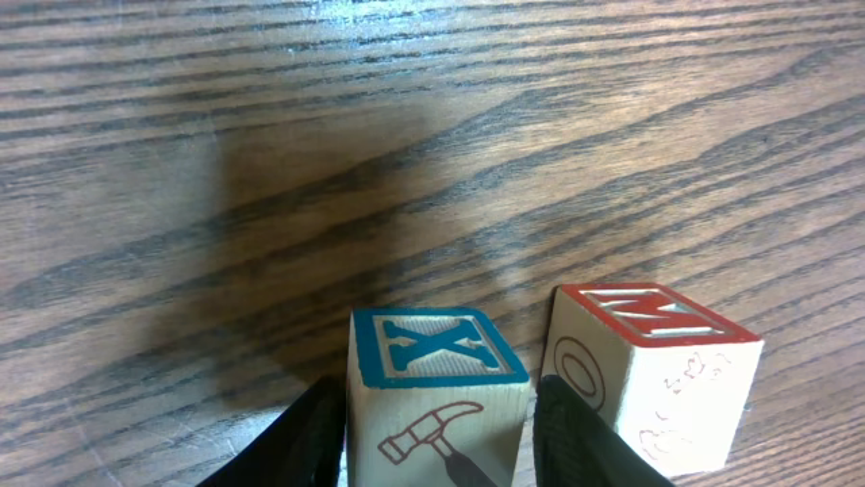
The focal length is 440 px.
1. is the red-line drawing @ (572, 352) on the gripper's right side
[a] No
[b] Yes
[b]
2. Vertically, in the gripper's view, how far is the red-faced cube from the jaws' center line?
Up 1.9 cm
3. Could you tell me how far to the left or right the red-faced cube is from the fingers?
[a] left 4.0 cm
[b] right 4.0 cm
[b]
